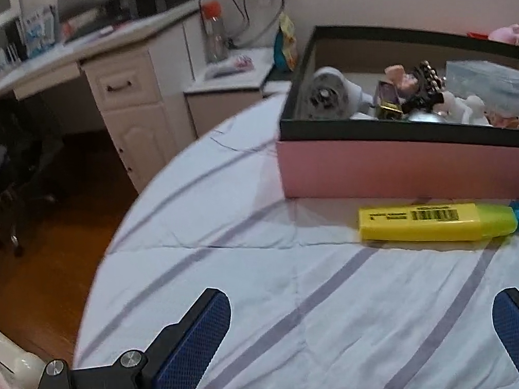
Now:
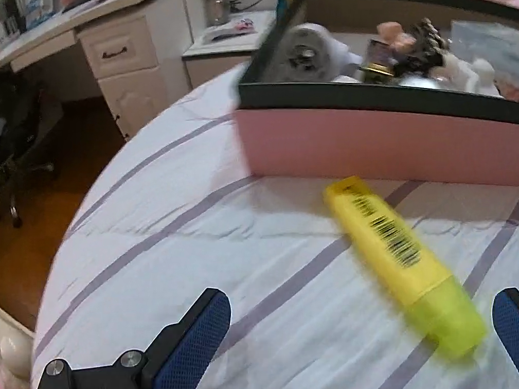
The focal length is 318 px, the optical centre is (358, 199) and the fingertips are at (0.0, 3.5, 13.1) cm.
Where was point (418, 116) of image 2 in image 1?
[426, 144]
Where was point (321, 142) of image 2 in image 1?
[348, 167]
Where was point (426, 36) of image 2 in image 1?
[426, 77]
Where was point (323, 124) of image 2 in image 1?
[350, 152]
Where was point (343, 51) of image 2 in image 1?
[358, 92]
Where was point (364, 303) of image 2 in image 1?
[394, 292]
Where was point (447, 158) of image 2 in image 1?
[450, 178]
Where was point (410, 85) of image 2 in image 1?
[417, 119]
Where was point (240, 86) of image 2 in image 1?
[281, 122]
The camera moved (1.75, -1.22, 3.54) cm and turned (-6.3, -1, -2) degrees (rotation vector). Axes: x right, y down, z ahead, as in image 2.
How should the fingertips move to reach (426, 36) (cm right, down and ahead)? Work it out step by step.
In image 1: (426, 77)
Lens distortion: noticeable, but triangulation still works here
Without the rotation = (426, 77) rotated by (6.3, 1, 2) degrees = (440, 37)
Disparity in x = 440 − 426 = 14 px
Pixels from centre = 440 − 358 = 82 px
Depth = (focal length × move right − pixels from centre × move ahead) / disparity = (318 × 1.75 − 82 × 3.54) / 14 = (556.5 − 290.28) / 14 = 266.22 / 14 = 19.0 cm
Right of the camera ≈ 4.6 cm
Down from the camera ≈ -11.0 cm
From the fingertips = (right, down, depth) − fingertips = (4.6, -11.0, 19.0) − (0.0, 3.5, 13.1) = (4.6, -14.5, 5.9) cm
If I closed now, would that point be between the fingertips? no
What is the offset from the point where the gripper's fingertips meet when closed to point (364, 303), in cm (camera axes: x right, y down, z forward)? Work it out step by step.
In image 1: (394, 292)
Lens distortion: small
Without the rotation = (394, 292) rotated by (6.3, 1, 2) degrees = (396, 256)
Disparity in y = 256 − 303 = -47 px
Pixels from centre = 256 − 199 = 57 px
Depth = (focal length × move down − pixels from centre × move ahead) / disparity = (318 × (-1.22) − 57 × 3.54) / (-47) = (-387.96 − 201.78) / (-47) = -589.74 / (-47) = 12.5 cm
Right of the camera ≈ 0.3 cm
Down from the camera ≈ 4.3 cm
From the fingertips = (right, down, depth) − fingertips = (0.3, 4.3, 12.5) − (0.0, 3.5, 13.1) = (0.3, 0.8, -0.6) cm
If I closed now, would that point be between the fingertips? yes
